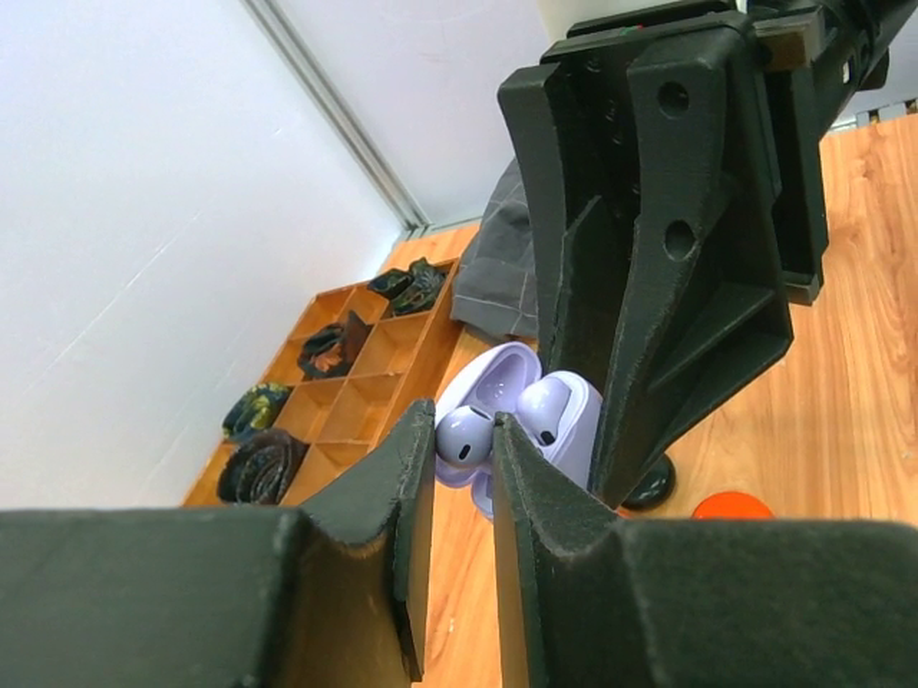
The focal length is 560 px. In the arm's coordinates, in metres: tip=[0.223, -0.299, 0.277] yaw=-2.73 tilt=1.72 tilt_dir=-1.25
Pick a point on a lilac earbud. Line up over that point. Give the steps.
Lilac earbud: pixel (542, 400)
Spot straight below the gripper: (465, 418)
Offset right in the picture: about 0.018 m
Offset up in the picture: about 0.009 m
Picture right, in the arm's axes = (cos(yaw), sin(yaw)) = (cos(-2.73), sin(-2.73)) = (-0.916, -0.400)
Picture up, in the arm's axes = (-sin(yaw), cos(yaw)) = (0.400, -0.916)
Move = offset right * picture right + offset up * picture up = 0.018 * (-0.916, -0.400) + 0.009 * (0.400, -0.916) = (-0.013, -0.015) m
New position = tip + move = (0.223, -0.299) + (-0.013, -0.015) = (0.210, -0.314) m
Length of the move = sqrt((-0.013)^2 + (-0.015)^2) = 0.01985 m
Lined up before the move (within 0.02 m)? 0.01985 < 0.02, so yes
